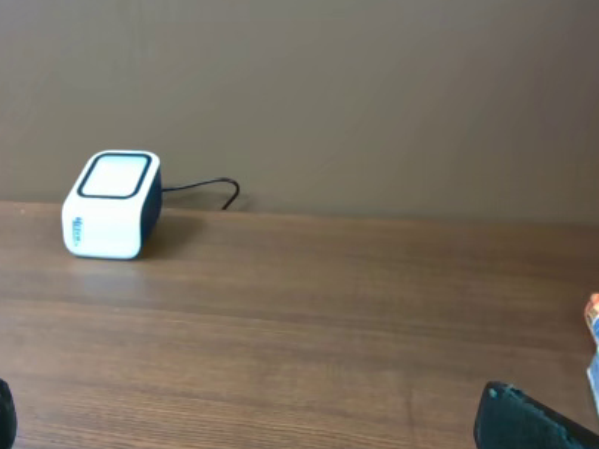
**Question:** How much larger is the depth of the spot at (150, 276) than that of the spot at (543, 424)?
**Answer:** 39.7 centimetres

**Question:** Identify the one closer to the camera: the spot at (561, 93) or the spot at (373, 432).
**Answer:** the spot at (373, 432)

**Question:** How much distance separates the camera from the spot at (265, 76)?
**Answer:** 57.1 centimetres

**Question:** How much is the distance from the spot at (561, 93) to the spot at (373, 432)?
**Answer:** 45.0 centimetres

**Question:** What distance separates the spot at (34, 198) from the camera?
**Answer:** 65.1 centimetres

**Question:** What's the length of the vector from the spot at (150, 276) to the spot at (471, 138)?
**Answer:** 40.6 centimetres

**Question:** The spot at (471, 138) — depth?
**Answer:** 59.7 centimetres

